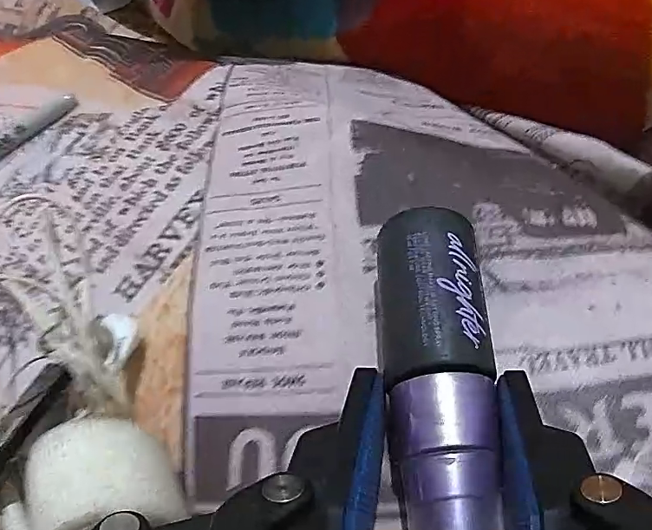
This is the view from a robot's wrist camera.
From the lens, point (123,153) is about 21.8cm away.
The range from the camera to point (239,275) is 16.4cm.
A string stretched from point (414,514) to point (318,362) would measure 5.2cm.
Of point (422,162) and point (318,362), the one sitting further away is point (422,162).
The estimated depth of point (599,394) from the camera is 11.7cm.
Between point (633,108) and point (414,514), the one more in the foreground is point (414,514).
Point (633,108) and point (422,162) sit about 10.0cm from each other.
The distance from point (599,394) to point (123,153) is 20.2cm.
